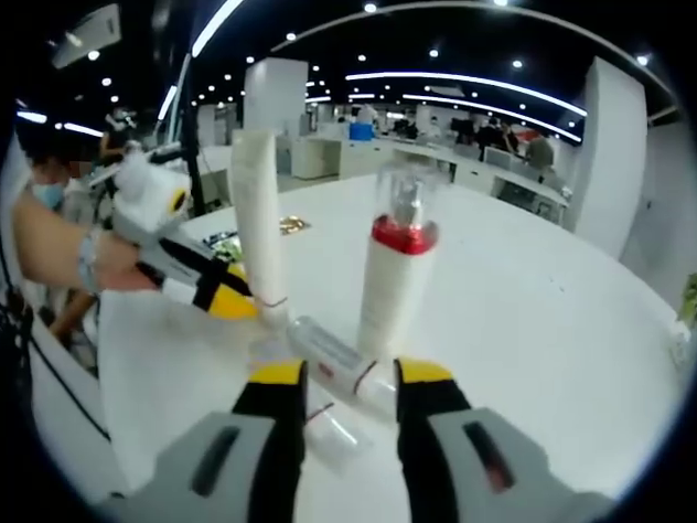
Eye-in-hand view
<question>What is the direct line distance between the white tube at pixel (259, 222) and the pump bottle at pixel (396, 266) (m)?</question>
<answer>It's about 0.11 metres.</answer>
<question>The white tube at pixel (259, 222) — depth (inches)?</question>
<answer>Around 7 inches.</answer>
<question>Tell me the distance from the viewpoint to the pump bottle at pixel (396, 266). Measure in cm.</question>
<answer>I'd say 14 centimetres.</answer>
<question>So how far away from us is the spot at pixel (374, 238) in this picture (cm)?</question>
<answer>Roughly 14 centimetres from the viewpoint.</answer>
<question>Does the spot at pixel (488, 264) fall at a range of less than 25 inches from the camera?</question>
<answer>yes</answer>
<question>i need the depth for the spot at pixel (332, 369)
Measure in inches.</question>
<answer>The spot at pixel (332, 369) sits about 7 inches away.</answer>
